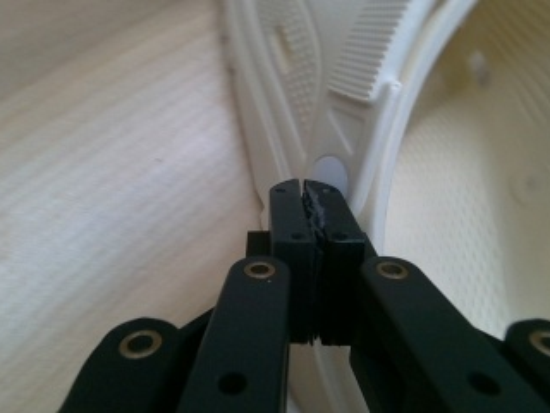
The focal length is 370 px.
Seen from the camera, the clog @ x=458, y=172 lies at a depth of 187 mm.
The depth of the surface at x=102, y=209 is 132 mm.
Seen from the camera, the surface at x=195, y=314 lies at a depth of 132 mm.
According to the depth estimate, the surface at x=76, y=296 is 123 mm from the camera.
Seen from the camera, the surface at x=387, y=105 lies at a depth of 100 mm.
